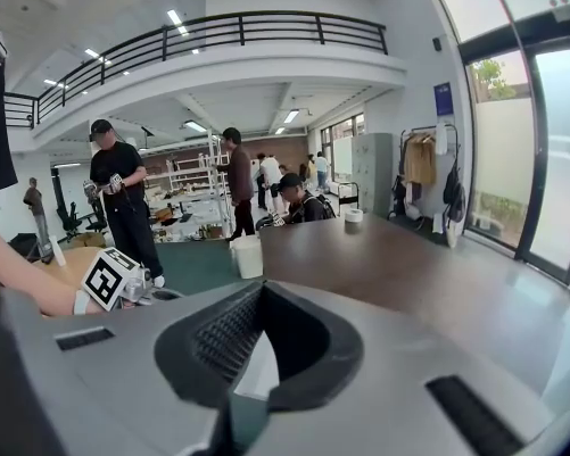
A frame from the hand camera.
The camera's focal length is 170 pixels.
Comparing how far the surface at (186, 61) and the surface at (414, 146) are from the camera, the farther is the surface at (414, 146).
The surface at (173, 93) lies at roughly 1.71 m from the camera.
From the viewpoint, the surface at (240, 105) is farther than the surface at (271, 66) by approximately 1.66 m.
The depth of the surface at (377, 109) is 3.04 m.
